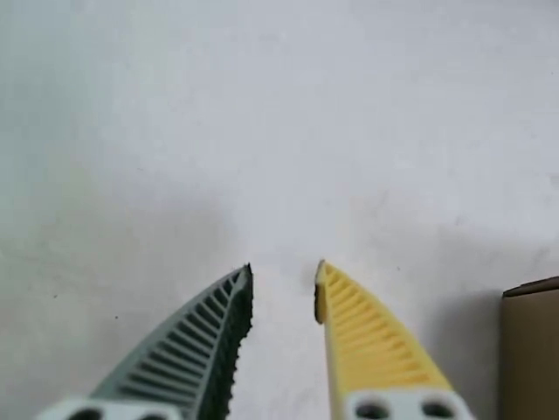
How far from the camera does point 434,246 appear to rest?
203 millimetres

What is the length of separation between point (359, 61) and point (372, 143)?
52 millimetres

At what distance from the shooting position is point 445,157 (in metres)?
0.218

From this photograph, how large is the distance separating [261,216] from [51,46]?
0.471ft

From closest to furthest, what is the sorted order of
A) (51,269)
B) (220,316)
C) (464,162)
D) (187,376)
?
(187,376)
(220,316)
(51,269)
(464,162)

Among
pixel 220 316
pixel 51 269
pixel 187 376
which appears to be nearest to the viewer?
pixel 187 376

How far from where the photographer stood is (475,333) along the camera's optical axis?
193mm

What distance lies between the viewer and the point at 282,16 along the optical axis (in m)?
0.232

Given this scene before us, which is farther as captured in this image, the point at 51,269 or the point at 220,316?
the point at 51,269

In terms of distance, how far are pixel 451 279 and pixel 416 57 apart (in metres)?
0.131

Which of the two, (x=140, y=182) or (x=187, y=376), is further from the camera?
(x=140, y=182)

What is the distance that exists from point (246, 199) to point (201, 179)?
2.5 cm

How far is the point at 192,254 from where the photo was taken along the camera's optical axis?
7.40 inches

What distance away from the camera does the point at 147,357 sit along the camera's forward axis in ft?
0.295

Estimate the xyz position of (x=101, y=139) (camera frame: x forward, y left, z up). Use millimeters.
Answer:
(198, 90, 36)

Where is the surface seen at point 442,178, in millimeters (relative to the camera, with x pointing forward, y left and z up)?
(214, -88, 18)

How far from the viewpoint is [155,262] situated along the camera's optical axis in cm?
18.5

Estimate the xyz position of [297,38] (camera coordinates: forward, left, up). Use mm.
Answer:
(229, -10, 99)

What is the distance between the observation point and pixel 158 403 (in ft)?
0.255

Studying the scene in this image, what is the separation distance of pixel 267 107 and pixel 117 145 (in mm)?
80

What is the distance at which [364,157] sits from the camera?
21.3 centimetres
